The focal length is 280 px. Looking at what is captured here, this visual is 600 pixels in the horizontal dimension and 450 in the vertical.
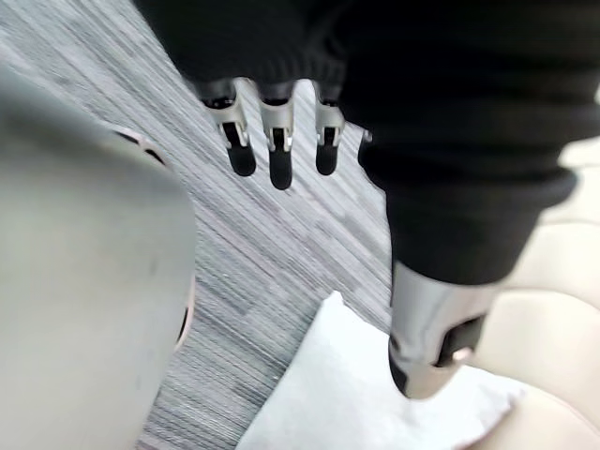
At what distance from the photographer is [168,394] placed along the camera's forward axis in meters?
0.50

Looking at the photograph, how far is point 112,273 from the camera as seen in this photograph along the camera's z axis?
0.360 ft

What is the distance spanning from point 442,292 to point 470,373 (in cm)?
60.9

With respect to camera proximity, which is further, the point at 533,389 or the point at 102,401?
the point at 533,389

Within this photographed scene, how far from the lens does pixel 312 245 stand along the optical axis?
68.1 cm

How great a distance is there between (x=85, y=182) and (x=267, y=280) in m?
0.53

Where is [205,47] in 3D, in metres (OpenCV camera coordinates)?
(-0.024, -0.043, 0.066)

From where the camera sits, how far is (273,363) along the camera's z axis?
0.60m

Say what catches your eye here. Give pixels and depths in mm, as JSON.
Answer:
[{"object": "grey cushion", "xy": [347, 395], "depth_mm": 530}]

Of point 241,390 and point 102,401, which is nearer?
point 102,401

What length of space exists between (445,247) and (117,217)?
0.388 feet

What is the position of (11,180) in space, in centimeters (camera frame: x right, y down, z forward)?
(-9.0, -1.6, 8.5)

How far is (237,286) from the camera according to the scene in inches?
22.91

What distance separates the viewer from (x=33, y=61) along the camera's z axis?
0.47m

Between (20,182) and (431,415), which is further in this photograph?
(431,415)

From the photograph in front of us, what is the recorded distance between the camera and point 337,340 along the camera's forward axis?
634 mm

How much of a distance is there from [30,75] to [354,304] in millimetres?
777

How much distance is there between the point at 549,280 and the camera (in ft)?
2.04
